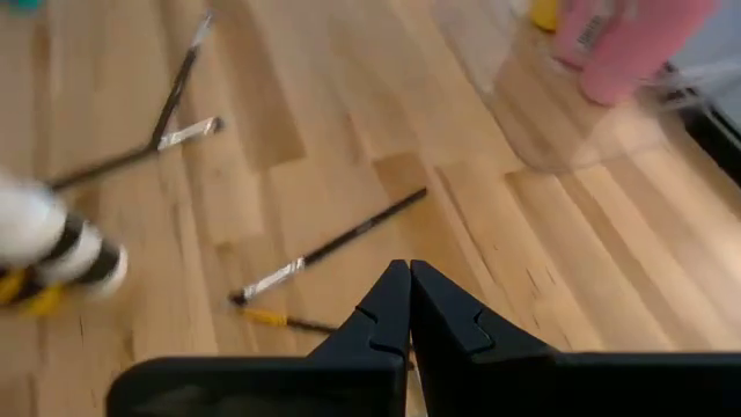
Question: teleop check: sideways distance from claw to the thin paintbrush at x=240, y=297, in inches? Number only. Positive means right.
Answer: -3.8

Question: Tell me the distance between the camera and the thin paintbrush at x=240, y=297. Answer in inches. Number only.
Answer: 9.1

